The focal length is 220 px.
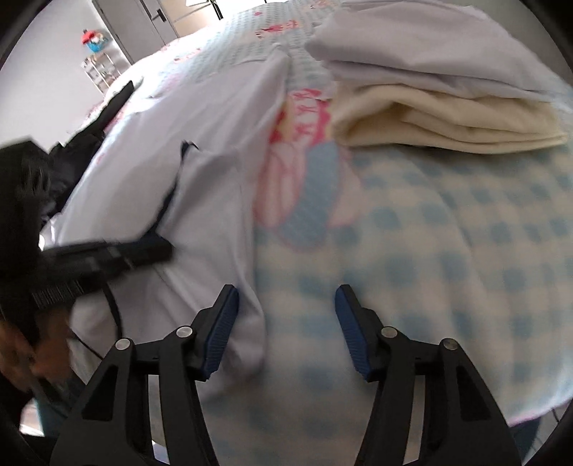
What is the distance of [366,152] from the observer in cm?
14.1

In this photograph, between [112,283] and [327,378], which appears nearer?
[327,378]

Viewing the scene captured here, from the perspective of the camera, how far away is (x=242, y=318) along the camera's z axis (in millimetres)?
110

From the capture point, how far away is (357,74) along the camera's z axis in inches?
4.20

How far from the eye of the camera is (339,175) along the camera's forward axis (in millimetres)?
136

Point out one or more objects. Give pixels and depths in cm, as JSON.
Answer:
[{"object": "blue-checked blanket", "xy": [447, 251], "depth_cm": 9.0}]

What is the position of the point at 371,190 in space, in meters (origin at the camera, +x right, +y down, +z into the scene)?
(0.052, -0.026, 0.123)

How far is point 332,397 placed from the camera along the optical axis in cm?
8.1

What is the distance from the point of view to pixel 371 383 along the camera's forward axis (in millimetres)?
78

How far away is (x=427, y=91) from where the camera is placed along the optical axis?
9.2cm

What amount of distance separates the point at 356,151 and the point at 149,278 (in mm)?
177

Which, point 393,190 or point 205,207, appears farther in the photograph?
point 205,207

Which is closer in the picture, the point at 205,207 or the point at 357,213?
the point at 357,213

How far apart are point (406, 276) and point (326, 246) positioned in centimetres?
4.5

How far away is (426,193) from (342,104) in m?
0.083

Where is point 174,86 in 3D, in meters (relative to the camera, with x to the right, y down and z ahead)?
(-0.258, -0.345, 0.383)

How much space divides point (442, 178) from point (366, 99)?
71 millimetres

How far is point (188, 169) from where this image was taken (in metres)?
0.154
